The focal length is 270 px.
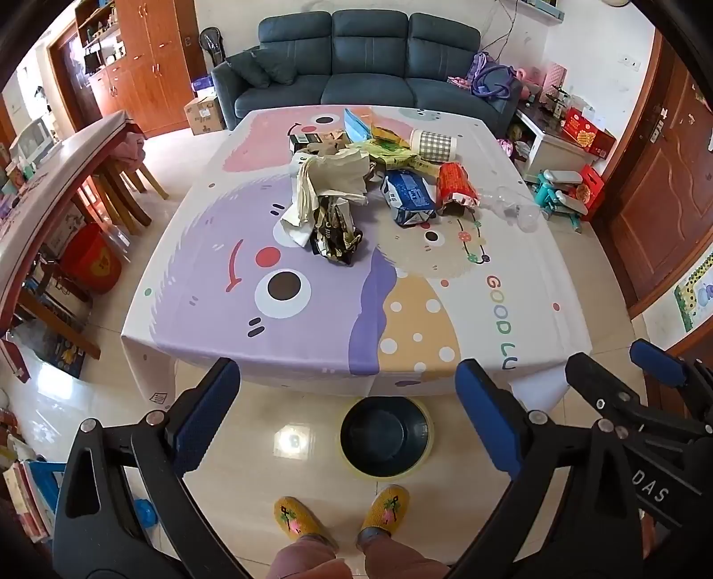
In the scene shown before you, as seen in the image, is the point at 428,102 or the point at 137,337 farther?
the point at 428,102

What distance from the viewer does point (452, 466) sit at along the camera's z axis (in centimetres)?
71.0

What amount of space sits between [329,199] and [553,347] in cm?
32.9

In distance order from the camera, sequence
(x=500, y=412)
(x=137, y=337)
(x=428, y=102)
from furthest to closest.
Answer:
1. (x=428, y=102)
2. (x=137, y=337)
3. (x=500, y=412)

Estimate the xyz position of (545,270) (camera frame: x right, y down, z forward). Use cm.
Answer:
(28.6, -1.4, 32.8)

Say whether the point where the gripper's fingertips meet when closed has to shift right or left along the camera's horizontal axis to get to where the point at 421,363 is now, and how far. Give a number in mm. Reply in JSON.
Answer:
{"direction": "right", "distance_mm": 73}

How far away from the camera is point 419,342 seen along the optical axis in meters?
0.276

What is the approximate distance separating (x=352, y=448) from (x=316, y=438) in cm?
12.3

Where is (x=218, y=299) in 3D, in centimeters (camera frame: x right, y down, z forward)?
(-15.8, 2.3, 30.3)

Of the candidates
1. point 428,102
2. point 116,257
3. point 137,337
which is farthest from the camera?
point 428,102

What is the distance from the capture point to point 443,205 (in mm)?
359

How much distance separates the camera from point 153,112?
5.957ft

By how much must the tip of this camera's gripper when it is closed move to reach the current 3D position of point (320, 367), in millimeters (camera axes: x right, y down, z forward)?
(-29, 53, 134)

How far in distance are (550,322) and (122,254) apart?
1815 millimetres

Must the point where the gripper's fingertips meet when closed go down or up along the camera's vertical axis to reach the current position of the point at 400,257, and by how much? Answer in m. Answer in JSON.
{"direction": "up", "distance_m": 0.062}

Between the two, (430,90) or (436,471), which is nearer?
(436,471)

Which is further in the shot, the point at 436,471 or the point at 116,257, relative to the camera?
the point at 116,257

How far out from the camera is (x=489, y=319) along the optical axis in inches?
11.36

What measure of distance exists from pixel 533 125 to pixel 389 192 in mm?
1699

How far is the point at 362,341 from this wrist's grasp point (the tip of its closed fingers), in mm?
150

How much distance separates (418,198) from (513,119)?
201.9cm

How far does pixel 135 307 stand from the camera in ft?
0.962

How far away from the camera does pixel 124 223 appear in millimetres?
1188

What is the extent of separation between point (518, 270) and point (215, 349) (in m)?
0.395

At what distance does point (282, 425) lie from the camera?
0.800 meters

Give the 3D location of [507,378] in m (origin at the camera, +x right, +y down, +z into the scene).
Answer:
(0.192, 0.120, 0.279)

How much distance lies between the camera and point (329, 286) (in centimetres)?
31.3
